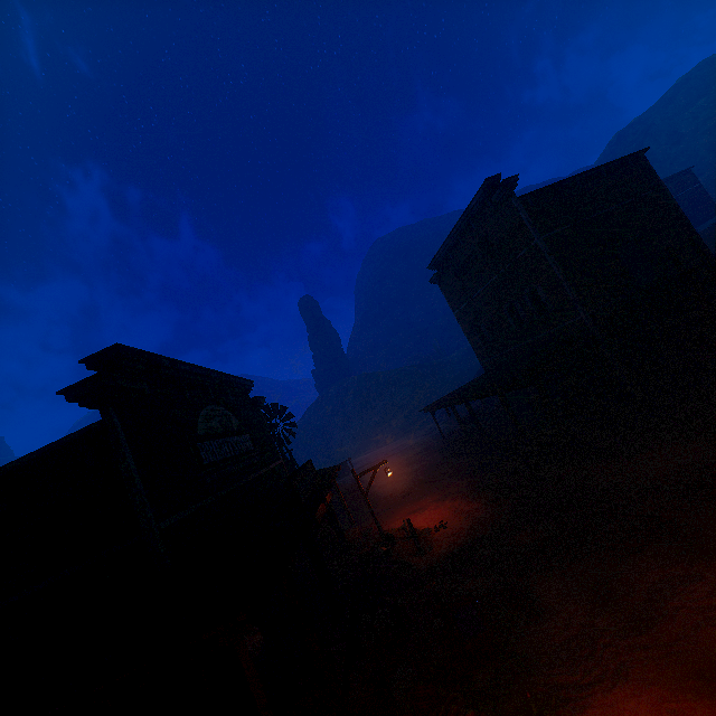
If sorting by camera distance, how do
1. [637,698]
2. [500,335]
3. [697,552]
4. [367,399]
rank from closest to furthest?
1. [637,698]
2. [697,552]
3. [500,335]
4. [367,399]

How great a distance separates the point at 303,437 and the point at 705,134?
9190 centimetres

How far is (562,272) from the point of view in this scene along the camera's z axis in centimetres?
1605

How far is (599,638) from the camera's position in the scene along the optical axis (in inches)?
247

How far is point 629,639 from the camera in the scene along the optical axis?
6016 mm

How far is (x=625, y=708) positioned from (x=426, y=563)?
7.28m

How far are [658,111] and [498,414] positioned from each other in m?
87.2

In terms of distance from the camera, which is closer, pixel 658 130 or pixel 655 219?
pixel 655 219

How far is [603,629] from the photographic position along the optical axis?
21.1ft

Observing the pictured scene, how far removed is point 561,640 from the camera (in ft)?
21.7

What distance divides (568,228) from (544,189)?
2222 millimetres

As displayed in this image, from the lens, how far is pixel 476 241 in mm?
20422

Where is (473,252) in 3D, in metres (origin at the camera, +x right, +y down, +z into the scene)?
(6.81, -6.22, 21.05)

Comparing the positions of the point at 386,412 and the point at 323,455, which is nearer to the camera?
the point at 386,412

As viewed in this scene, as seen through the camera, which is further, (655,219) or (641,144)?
(641,144)

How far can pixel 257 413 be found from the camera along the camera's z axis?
16.4m

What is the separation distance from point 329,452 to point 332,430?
5.63 m

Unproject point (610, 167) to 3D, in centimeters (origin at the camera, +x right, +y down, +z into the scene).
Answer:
(1256, -950, 1783)

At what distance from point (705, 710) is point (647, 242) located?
60.8ft

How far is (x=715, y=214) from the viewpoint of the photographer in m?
40.7

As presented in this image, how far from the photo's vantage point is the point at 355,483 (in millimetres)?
24938

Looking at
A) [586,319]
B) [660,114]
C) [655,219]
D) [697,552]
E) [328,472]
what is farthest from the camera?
[660,114]

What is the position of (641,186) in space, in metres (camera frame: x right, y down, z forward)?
(14.10, -8.54, 17.80)
